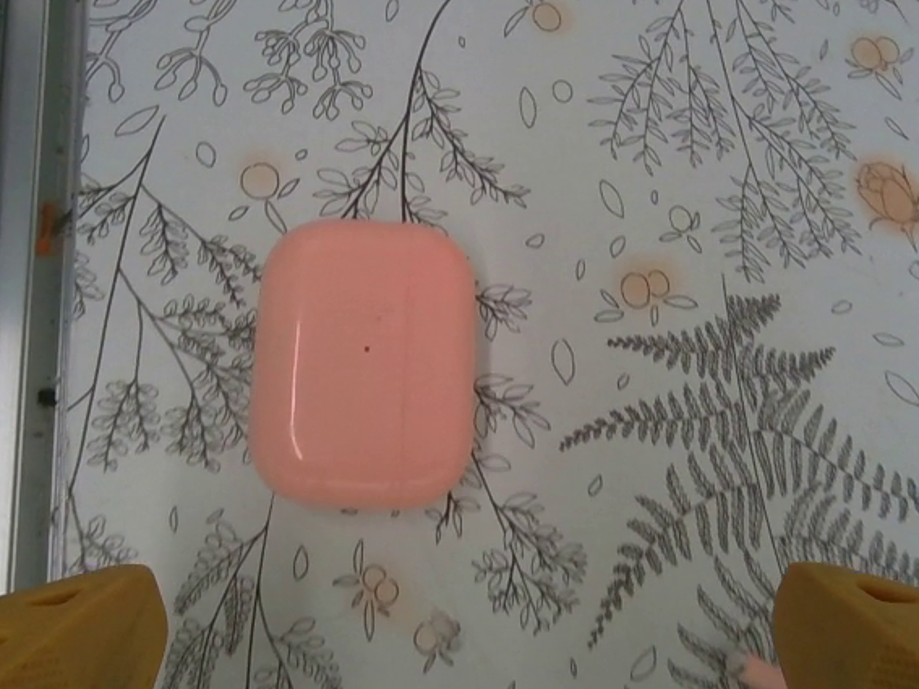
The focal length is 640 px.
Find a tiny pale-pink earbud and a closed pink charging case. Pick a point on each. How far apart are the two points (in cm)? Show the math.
Tiny pale-pink earbud: at (760, 684), depth: about 14.0 cm
Closed pink charging case: at (367, 363), depth: about 12.5 cm
Gap in the image plane: about 11.1 cm
Depth gap = 14.0 - 12.5 = 1.5 cm
Total distance = sqrt(gap in the image plane^2 + depth gap^2) = sqrt(11.1^2 + 1.5^2) = 11.2 cm
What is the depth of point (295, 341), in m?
0.124
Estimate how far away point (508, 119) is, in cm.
16.3
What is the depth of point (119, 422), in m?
0.133
